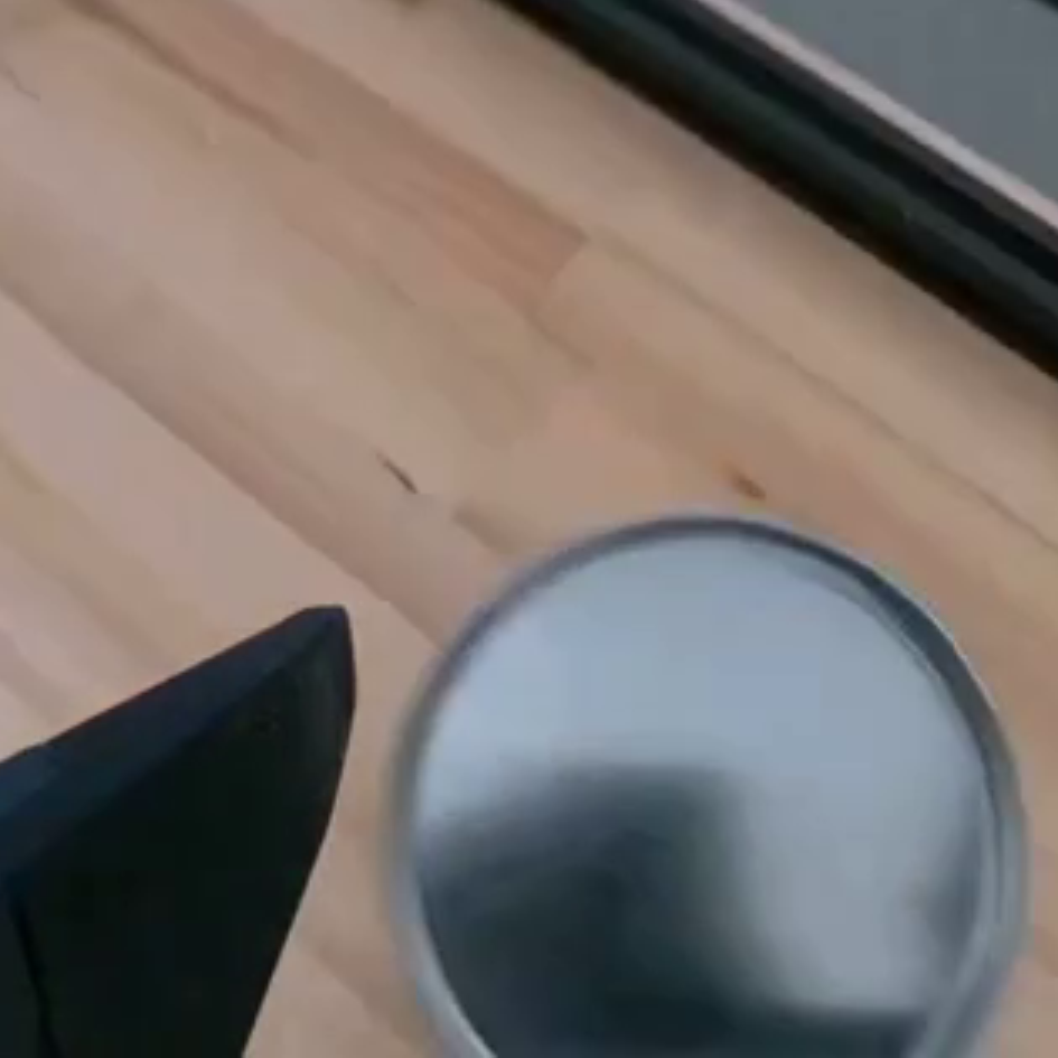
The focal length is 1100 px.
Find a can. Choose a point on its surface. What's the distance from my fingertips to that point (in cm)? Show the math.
Where the fingertips would meet: at (749, 648), depth ≈ 10.9 cm
Can: at (707, 834), depth ≈ 21.5 cm
Ahead = object depth - fingertip depth = 21.5 - 10.9 = 10.6 cm
Right of the fingertips ≈ 0.2 cm
Down from the fingertips ≈ 5.5 cm
Total distance = √(ahead² + right² + down²) = √(10.6² + 0.2² + 5.5²) = 11.9 cm
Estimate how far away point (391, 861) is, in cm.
21.0
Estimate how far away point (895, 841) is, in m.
0.217
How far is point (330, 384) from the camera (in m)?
0.247
